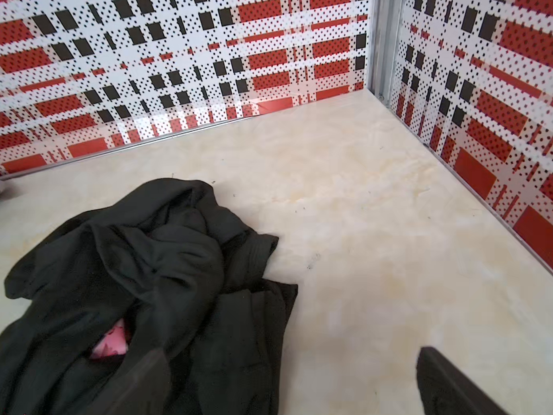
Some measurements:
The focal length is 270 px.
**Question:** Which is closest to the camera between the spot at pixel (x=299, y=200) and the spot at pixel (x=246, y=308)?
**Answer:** The spot at pixel (x=246, y=308)

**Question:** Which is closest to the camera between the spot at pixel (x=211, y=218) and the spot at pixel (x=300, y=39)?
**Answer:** The spot at pixel (x=211, y=218)

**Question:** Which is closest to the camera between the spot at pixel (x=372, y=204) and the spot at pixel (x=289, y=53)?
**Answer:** The spot at pixel (x=372, y=204)

